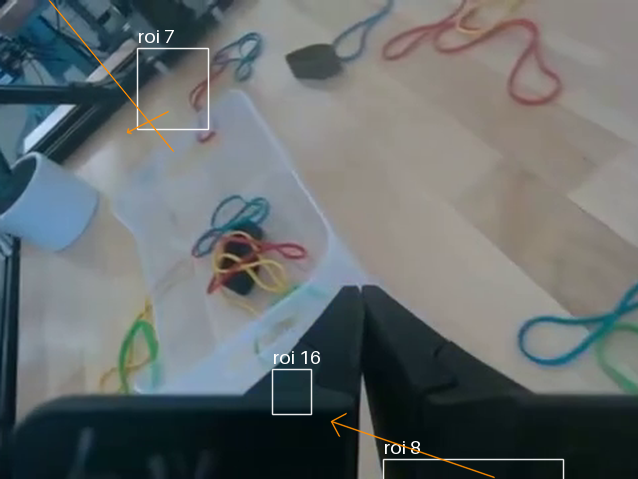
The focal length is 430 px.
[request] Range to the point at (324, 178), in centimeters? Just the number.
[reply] 35.0
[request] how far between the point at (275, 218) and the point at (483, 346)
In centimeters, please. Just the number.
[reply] 19.0
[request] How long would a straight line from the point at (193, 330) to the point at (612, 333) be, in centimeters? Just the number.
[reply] 27.9
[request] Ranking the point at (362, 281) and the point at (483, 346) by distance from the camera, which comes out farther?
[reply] point at (362, 281)
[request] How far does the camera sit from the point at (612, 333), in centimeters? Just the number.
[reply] 20.5
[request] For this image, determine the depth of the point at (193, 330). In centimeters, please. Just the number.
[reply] 34.3
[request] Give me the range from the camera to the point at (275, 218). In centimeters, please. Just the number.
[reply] 35.5
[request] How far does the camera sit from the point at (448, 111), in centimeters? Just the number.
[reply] 31.9
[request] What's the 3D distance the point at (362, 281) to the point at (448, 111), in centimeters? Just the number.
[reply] 14.4
